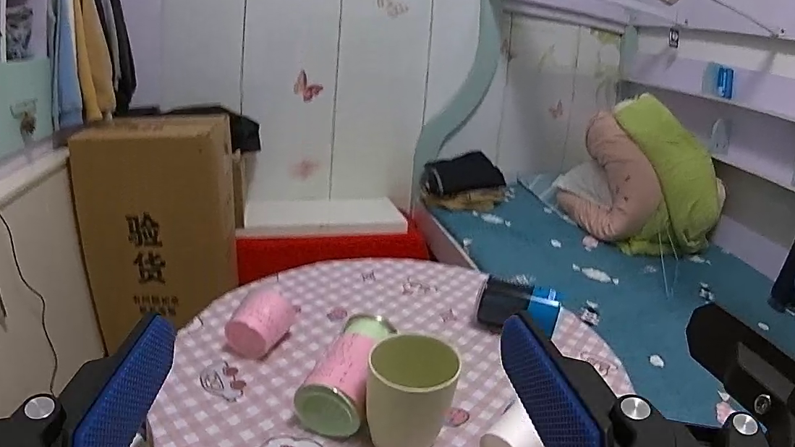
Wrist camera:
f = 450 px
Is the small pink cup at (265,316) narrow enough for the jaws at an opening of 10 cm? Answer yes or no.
Yes.

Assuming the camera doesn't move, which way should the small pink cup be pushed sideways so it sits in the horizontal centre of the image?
right

